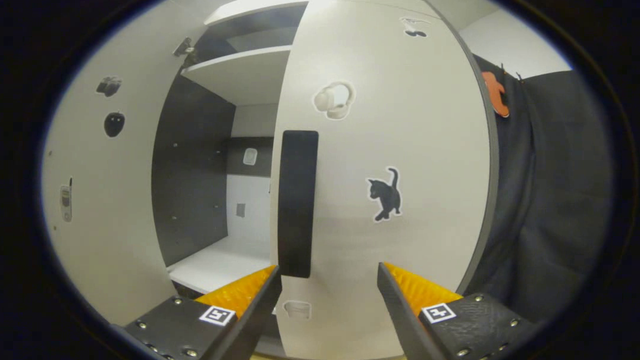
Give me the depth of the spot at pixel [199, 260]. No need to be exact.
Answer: 12 in
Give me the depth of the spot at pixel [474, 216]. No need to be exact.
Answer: 6 in
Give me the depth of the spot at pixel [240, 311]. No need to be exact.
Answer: 3 in
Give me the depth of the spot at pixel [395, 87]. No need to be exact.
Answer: 7 in
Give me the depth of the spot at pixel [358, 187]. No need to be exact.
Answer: 7 in
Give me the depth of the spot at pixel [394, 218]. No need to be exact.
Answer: 7 in
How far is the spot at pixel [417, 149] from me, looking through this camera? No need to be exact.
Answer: 7 in
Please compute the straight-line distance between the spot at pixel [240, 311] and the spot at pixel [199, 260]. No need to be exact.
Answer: 14 in
